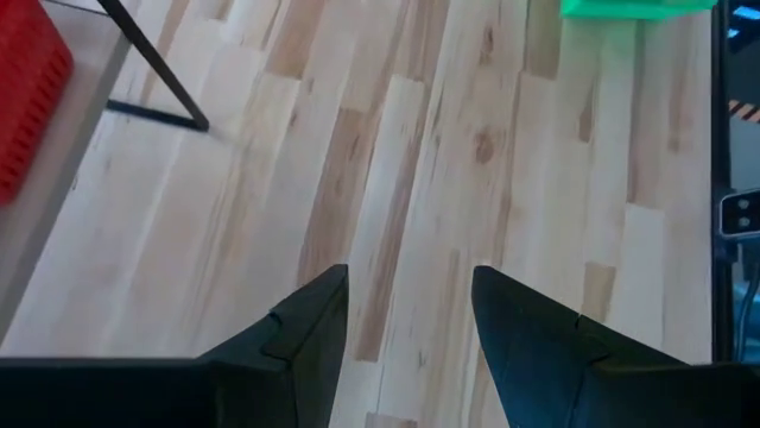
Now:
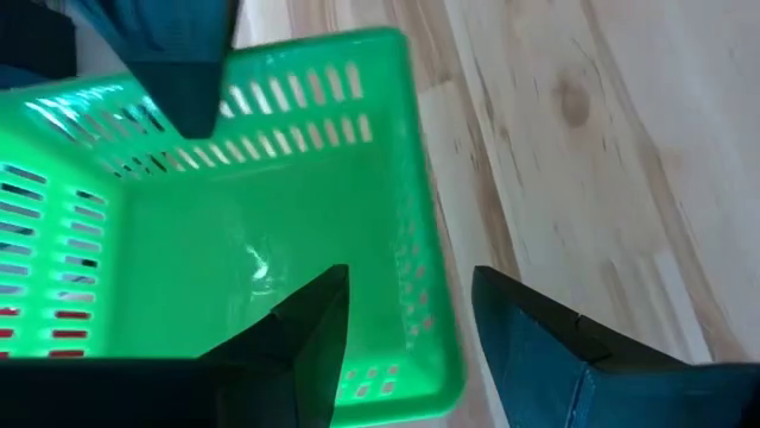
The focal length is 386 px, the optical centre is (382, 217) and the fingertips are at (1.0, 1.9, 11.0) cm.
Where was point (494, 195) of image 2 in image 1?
[411, 178]
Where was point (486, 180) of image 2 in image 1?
[410, 163]
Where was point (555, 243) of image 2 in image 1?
[433, 226]
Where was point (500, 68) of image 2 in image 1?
[455, 100]
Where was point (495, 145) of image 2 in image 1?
[428, 145]
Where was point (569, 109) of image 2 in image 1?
[481, 150]
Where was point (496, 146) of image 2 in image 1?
[428, 146]
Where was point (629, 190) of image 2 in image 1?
[488, 216]
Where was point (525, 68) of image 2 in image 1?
[469, 110]
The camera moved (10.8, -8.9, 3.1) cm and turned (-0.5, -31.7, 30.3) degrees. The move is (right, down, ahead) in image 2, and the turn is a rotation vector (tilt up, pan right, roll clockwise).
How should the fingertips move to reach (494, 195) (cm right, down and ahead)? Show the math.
Same point in image 1: (411, 178)
Lens distortion: small
Without the rotation = (411, 178) rotated by (0.5, 31.7, -30.3) degrees = (617, 91)
Disparity in x = 617 − 494 = 123 px
Pixels from centre = 617 − 382 = 235 px
Depth = (focal length × move right − pixels from centre × move ahead) / disparity = (386 × 10.8 − 235 × 3.1) / 123 = (4168.8 − 728.5) / 123 = 3440.3 / 123 = 28.0 cm
Right of the camera = (x − centre x) × depth / focal length = (494 − 382) × 28.0 / 386 = 8.1 cm
Down from the camera = (y − centre y) × depth / focal length = (195 − 217) × 28.0 / 386 = -1.6 cm
From the fingertips = (right, down, depth) − fingertips = (8.1, -1.6, 28.0) − (1.0, 1.9, 11.0) = (7.1, -3.5, 17.0) cm
Would closing now pinch that exact spot? no
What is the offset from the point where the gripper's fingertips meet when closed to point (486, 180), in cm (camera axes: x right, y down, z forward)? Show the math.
Same point in image 1: (410, 163)
Lens distortion: small
Without the rotation = (410, 163) rotated by (0.5, 31.7, -30.3) degrees = (605, 77)
Disparity in x = 605 − 486 = 119 px
Pixels from centre = 605 − 382 = 223 px
Depth = (focal length × move right − pixels from centre × move ahead) / disparity = (386 × 10.8 − 223 × 3.1) / 119 = (4168.8 − 691.3) / 119 = 3477.5 / 119 = 29.2 cm
Right of the camera = (x − centre x) × depth / focal length = (486 − 382) × 29.2 / 386 = 7.9 cm
Down from the camera = (y − centre y) × depth / focal length = (180 − 217) × 29.2 / 386 = -2.8 cm
From the fingertips = (right, down, depth) − fingertips = (7.9, -2.8, 29.2) − (1.0, 1.9, 11.0) = (6.9, -4.7, 18.2) cm
Would closing now pinch that exact spot? no
